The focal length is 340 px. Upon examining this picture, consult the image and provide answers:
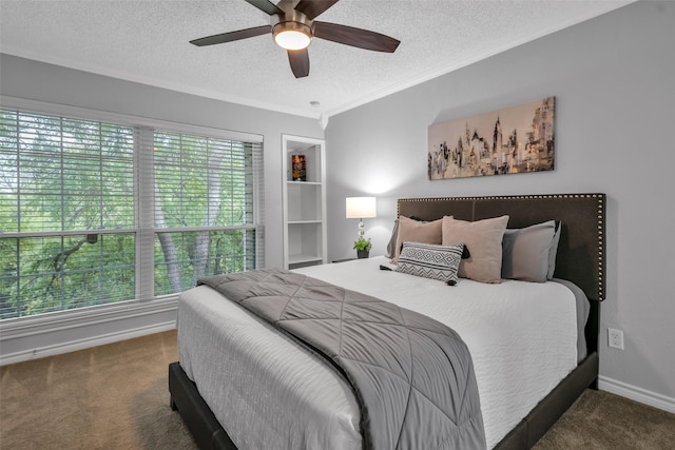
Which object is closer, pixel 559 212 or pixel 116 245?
pixel 559 212

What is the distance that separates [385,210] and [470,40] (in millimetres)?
1802

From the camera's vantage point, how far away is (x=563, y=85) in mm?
2395

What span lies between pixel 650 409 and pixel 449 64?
2852 millimetres

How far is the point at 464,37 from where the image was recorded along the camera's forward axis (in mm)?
2580

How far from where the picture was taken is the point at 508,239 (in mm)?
2352

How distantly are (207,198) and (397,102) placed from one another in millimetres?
2286

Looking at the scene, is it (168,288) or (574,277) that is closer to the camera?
(574,277)

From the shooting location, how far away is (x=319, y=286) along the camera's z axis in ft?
6.45

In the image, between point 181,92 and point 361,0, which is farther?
point 181,92

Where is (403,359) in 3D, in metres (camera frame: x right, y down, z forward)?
(0.21, 0.43, 1.10)

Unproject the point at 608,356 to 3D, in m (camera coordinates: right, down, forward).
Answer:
(1.79, 0.87, 2.25)

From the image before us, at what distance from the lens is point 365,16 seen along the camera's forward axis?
2.31m

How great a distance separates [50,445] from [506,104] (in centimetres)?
363

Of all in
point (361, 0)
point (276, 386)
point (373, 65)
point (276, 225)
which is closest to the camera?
point (276, 386)

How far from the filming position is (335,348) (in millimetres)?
1115

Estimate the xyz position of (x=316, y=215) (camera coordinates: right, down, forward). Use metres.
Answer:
(-0.29, -0.13, 4.75)

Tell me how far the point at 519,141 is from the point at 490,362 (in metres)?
1.86

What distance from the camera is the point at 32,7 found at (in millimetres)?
2186

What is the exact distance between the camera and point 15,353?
8.97 ft

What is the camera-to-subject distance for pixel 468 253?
233 cm

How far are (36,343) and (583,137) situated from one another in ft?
14.7

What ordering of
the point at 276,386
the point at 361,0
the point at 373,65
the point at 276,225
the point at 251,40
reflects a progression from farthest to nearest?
the point at 276,225 > the point at 373,65 > the point at 251,40 > the point at 361,0 > the point at 276,386
